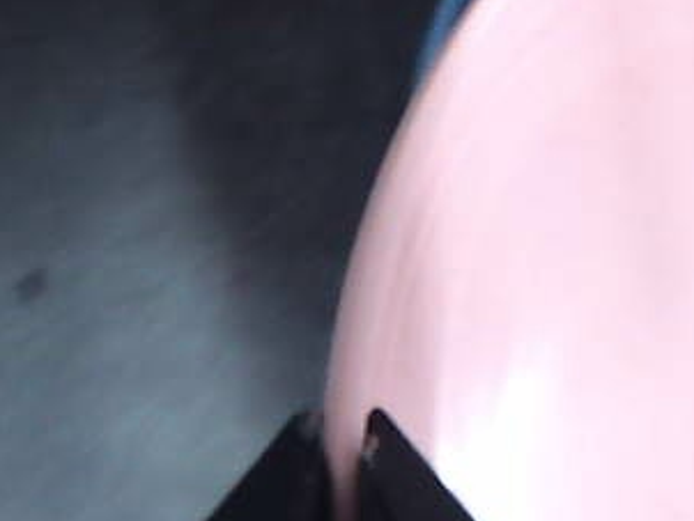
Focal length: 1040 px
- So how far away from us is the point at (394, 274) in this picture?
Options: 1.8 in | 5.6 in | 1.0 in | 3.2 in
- 5.6 in
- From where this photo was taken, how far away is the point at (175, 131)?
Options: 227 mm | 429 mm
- 227 mm
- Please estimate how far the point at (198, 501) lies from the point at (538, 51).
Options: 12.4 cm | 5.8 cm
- 12.4 cm
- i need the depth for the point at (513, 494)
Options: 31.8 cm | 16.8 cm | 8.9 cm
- 16.8 cm
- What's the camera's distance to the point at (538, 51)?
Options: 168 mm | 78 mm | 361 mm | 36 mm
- 168 mm
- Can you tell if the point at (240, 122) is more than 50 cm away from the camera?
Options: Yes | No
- No
